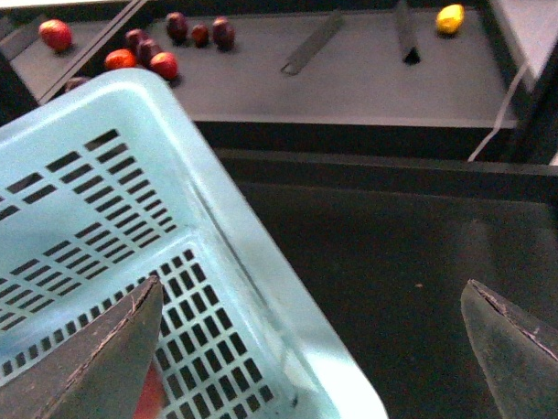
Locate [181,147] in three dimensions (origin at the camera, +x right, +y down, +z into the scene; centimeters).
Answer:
(-5.7, -3.6, 21.5)

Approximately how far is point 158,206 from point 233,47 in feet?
3.17

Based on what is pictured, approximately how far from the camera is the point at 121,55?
107.8 cm

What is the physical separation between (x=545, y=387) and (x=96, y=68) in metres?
1.28

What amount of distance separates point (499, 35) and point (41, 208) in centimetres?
109.4

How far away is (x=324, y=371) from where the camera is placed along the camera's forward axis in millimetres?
152

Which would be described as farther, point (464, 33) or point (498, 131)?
point (464, 33)

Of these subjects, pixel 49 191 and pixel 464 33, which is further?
pixel 464 33

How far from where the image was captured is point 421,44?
1.03 m

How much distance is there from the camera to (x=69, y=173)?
0.872 ft

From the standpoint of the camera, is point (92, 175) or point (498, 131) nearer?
point (92, 175)

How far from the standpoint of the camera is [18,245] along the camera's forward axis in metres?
0.28

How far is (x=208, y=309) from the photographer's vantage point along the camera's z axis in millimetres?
372

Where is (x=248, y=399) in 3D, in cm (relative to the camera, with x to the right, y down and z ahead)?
(-2.8, 17.4, 33.2)

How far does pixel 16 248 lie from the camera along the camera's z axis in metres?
0.28

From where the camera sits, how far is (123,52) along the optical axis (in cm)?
108.4

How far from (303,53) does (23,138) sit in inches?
37.24
